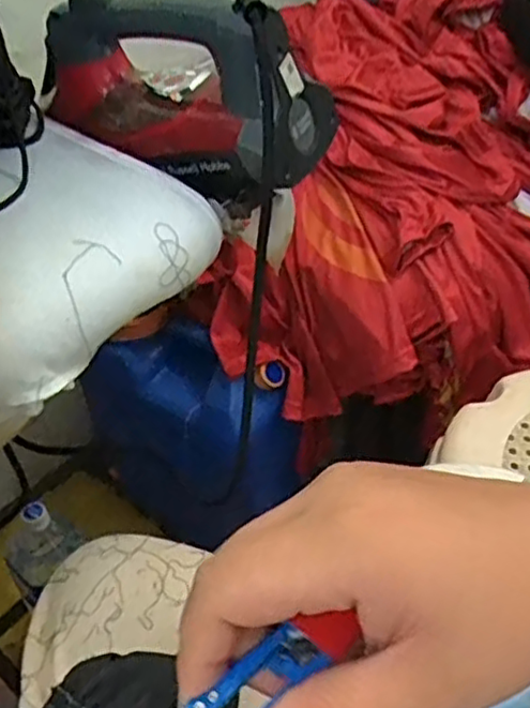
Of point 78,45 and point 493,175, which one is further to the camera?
point 493,175

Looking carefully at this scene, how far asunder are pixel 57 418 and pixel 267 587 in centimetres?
106.8

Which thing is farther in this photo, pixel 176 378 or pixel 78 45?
pixel 176 378

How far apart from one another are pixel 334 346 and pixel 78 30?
0.46m

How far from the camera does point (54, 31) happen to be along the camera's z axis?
582 millimetres

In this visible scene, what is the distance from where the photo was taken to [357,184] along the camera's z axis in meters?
0.87

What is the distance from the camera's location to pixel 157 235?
0.50 meters

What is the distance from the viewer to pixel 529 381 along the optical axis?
0.71 metres

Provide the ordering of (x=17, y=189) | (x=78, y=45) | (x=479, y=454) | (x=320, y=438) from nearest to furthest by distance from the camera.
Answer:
(x=17, y=189) < (x=78, y=45) < (x=479, y=454) < (x=320, y=438)

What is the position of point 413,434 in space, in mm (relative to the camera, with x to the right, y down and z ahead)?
(203, 110, 959)

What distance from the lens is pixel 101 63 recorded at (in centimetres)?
59.4

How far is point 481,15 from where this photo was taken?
39.27 inches

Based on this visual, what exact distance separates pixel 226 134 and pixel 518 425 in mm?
380

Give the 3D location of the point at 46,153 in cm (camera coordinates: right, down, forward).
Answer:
(-17.1, -15.7, 55.4)

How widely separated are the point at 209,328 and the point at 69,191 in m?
0.40

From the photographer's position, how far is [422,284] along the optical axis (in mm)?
825

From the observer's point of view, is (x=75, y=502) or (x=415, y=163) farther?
(x=75, y=502)

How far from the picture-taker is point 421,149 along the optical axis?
863mm

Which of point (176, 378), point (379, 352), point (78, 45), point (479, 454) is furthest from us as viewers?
point (176, 378)

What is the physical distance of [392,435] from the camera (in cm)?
98.5

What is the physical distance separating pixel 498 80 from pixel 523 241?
0.723ft

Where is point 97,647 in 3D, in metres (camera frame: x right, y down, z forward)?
(-0.118, 0.208, 0.489)

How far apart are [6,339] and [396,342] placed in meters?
0.50
